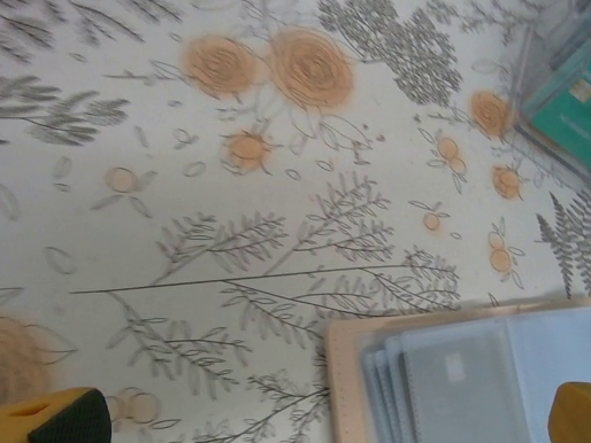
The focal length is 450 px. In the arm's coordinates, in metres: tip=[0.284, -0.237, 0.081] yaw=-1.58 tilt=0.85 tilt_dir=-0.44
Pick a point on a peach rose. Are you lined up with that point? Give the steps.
Peach rose: pixel (312, 70)
Spot straight below the gripper: (239, 399)
Offset right in the image: about 0.027 m
Offset up in the image: about 0.140 m
Image right, in the arm's axes = (cos(yaw), sin(yaw)) = (cos(-1.58), sin(-1.58)) = (-0.009, -1.000)
Image up, in the arm's axes = (-sin(yaw), cos(yaw)) = (1.000, -0.009)
Move = offset right * image right + offset up * image up = 0.027 * (-0.009, -1.000) + 0.140 * (1.000, -0.009) = (0.140, -0.028) m
Target = tip + move = (0.284, -0.237) + (0.140, -0.028) = (0.424, -0.265) m
Length of the move = sqrt(0.140^2 + (-0.028)^2) = 0.143 m
Lined up (within 0.02 m)? 0.143 >= 0.02, so no
